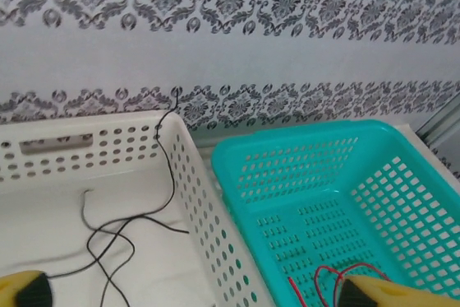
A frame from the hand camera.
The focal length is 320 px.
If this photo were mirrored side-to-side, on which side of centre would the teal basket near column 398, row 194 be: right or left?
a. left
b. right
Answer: a
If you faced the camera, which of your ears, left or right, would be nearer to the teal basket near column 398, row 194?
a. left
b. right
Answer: a
